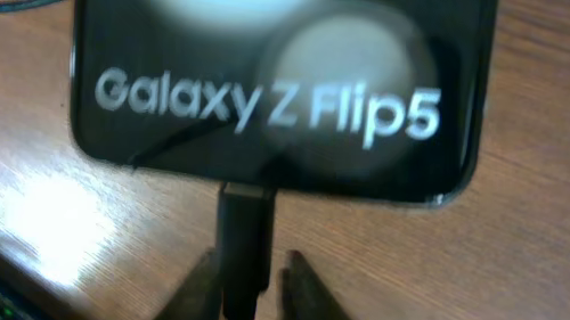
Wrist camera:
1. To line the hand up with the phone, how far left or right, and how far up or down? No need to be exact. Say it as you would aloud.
right four millimetres and up fifty-eight millimetres
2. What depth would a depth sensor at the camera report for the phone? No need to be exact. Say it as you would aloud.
fifty-eight millimetres
